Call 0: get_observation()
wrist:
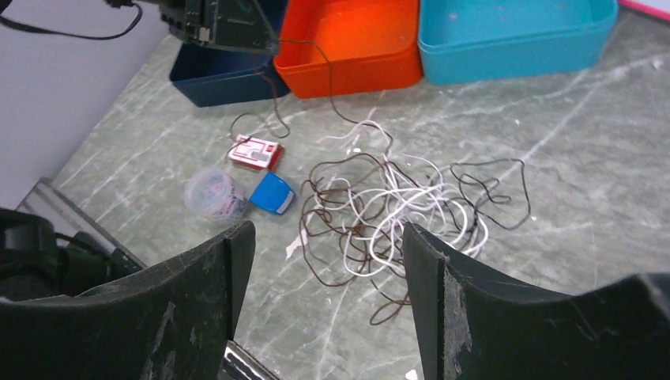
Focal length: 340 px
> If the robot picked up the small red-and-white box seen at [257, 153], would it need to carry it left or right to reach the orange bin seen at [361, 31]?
Right
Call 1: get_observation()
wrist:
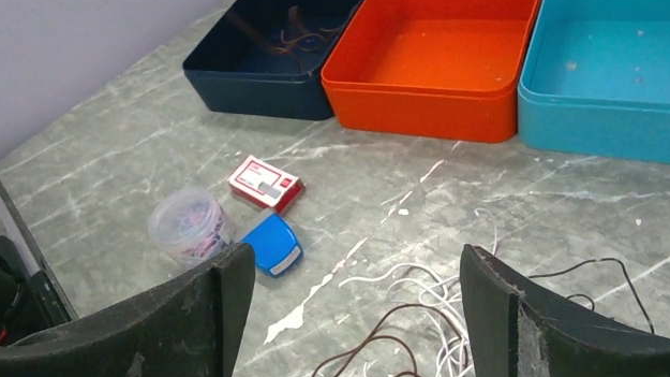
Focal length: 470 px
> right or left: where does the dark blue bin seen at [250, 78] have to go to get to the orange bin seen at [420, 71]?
Right
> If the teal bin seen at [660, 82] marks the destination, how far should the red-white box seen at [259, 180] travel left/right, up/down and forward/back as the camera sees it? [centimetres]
Right by 36.3cm, up by 8.7cm and back by 2.9cm
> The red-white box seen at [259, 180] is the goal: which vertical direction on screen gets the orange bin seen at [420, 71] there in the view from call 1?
Down
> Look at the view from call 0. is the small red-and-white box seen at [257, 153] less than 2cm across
No
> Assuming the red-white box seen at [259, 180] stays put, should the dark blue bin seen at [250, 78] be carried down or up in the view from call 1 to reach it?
Down
